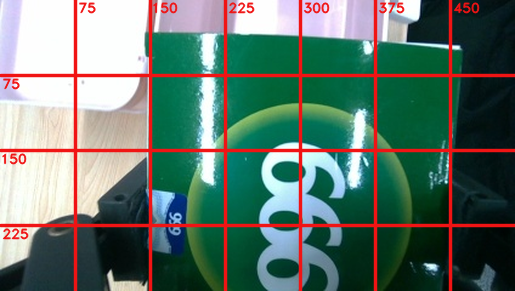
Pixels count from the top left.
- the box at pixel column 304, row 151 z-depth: 7 cm
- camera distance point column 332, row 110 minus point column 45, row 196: -27 cm
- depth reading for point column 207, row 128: 7 cm
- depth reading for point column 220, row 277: 7 cm
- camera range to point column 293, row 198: 7 cm
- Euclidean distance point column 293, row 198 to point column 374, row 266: 3 cm
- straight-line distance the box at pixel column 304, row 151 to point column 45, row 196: 39 cm
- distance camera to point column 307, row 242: 7 cm
